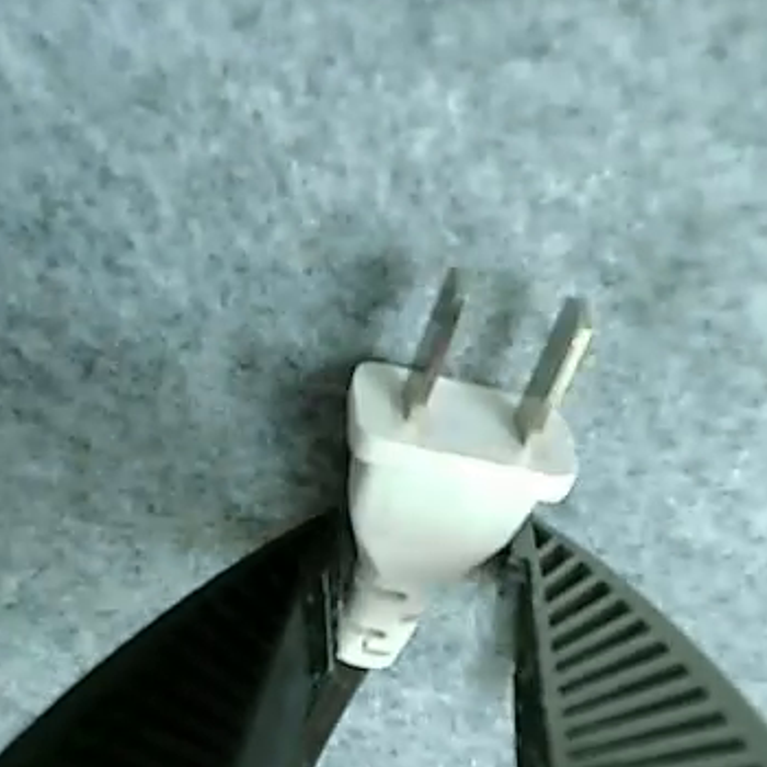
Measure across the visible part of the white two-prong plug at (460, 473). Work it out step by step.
True size ≈ 2.6 cm
Edges: (351, 463), (571, 485)
Apparent size = √((571 - 351)² + (485 - 463)²) = 221 px
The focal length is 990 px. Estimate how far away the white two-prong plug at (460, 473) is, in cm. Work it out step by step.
Distance from the camera = focal length · true size / apparent size = 990 · 2.6 / 221 = 11.6 cm
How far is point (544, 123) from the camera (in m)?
0.112
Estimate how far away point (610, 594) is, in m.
0.112
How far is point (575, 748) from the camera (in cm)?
8.9
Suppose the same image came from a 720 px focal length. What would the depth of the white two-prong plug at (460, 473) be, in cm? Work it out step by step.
Distance from the camera = focal length · true size / apparent size = 720 · 2.6 / 221 = 8.5 cm
